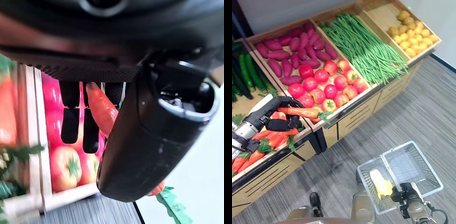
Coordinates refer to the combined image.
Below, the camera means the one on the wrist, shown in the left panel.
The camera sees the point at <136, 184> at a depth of 3.0 inches.
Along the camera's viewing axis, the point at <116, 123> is 2.7 inches out.
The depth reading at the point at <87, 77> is 3.7 inches.
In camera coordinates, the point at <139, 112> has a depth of 2.2 inches.
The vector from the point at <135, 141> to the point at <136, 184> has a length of 1.2 inches.
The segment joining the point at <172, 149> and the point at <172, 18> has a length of 1.8 inches.
